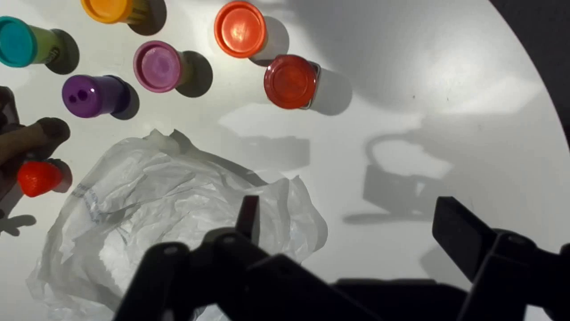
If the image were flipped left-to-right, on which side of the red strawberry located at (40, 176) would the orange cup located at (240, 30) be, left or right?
Left.

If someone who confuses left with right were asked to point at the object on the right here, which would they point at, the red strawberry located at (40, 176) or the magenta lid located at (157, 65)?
The red strawberry.

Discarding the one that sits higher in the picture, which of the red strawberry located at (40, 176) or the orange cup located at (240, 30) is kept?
The red strawberry.

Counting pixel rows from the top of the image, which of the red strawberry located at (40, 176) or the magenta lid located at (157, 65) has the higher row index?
The red strawberry.

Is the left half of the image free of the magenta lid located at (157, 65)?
No.

